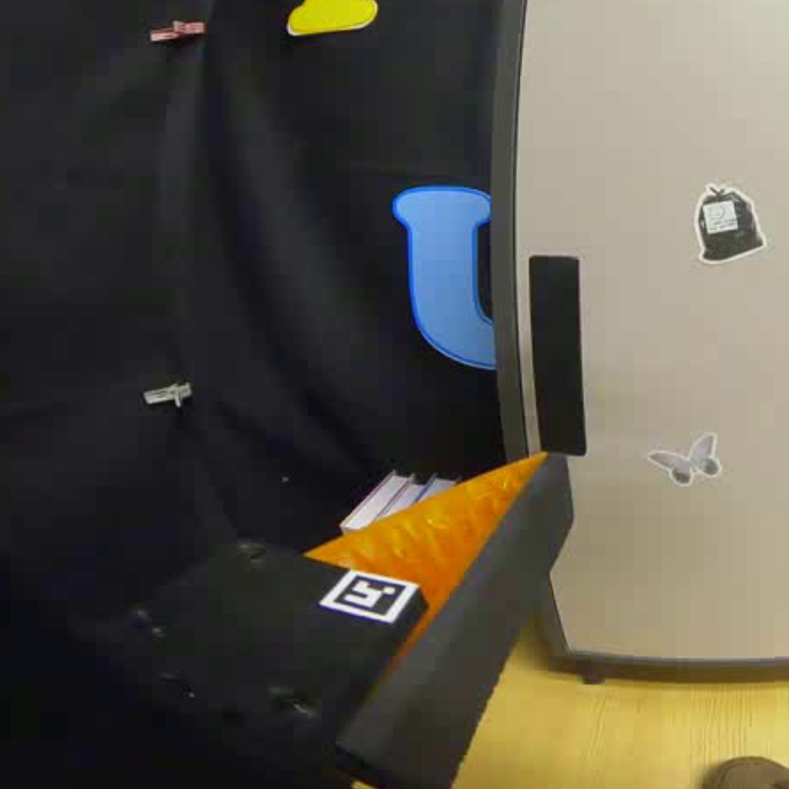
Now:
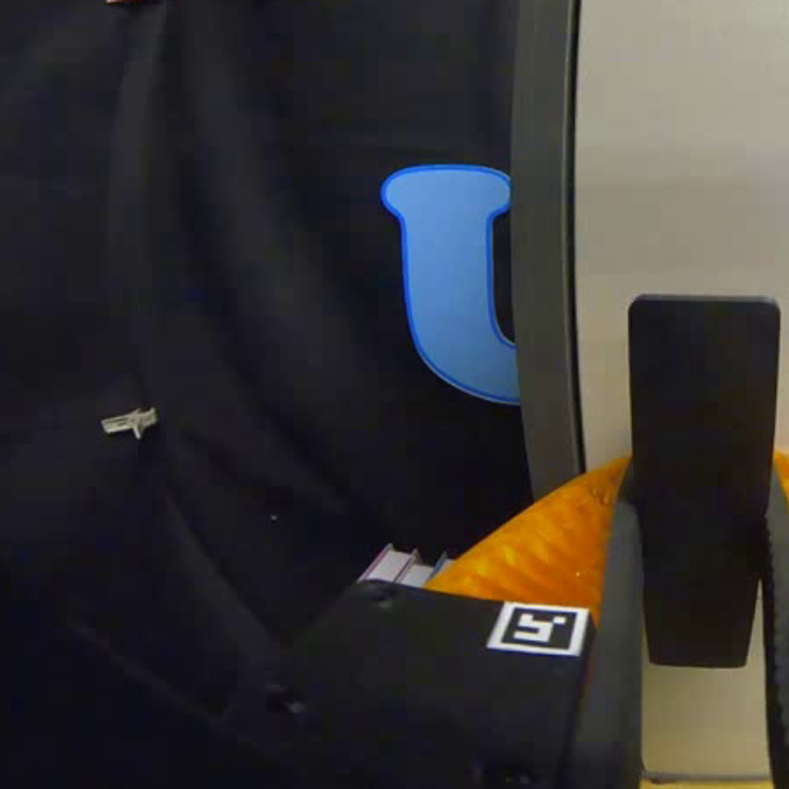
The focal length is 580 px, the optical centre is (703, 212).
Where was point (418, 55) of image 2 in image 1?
[420, 101]
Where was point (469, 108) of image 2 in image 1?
[460, 142]
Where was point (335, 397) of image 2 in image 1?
[350, 367]
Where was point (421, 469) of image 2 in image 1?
[417, 426]
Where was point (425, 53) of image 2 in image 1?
[425, 100]
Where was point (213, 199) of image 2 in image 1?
[252, 209]
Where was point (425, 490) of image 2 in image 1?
[419, 444]
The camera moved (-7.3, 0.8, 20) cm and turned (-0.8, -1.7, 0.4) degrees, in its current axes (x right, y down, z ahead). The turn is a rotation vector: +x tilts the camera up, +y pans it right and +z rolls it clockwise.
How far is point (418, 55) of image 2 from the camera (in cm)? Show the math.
Same point in image 1: (420, 101)
Lens distortion: too large to triangulate
Estimated depth ≈ 57.9 cm
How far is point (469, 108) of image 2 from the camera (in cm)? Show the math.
Same point in image 1: (460, 142)
Lens distortion: too large to triangulate
Estimated depth ≈ 59.2 cm
